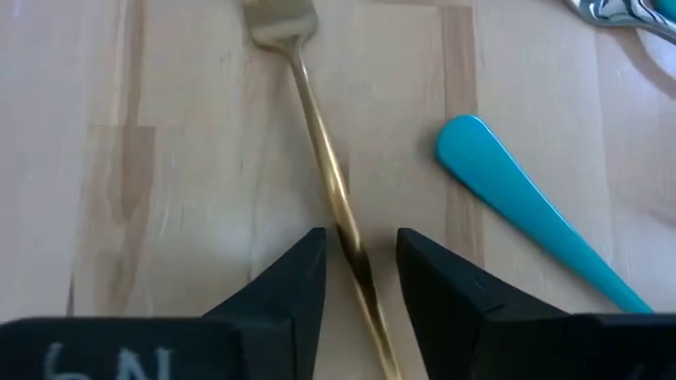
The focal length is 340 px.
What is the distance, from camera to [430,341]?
0.082 metres

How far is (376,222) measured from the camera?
0.100 metres

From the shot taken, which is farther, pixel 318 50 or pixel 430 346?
pixel 318 50

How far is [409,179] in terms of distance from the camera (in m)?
0.101

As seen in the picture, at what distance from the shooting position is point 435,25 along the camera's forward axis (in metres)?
0.106

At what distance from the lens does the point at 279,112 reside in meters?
0.101

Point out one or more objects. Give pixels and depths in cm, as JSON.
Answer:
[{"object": "gold-toned fork", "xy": [316, 137], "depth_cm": 10.1}, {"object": "teal handle", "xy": [529, 211], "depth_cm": 9.9}]

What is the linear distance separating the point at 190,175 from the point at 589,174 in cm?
11.9

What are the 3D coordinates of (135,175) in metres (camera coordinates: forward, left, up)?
(0.098, 0.058, 0.004)

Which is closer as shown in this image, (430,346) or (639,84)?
(430,346)

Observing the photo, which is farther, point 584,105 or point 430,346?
point 584,105

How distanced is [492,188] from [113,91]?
11.4 centimetres

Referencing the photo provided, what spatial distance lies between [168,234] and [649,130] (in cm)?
14.8

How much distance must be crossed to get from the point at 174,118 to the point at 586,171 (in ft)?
0.407

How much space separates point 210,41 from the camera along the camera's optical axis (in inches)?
4.05

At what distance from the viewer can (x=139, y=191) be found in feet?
0.322

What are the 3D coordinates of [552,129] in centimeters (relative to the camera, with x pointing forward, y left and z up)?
(10.4, -6.6, 1.8)

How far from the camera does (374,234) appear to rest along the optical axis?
0.100 metres
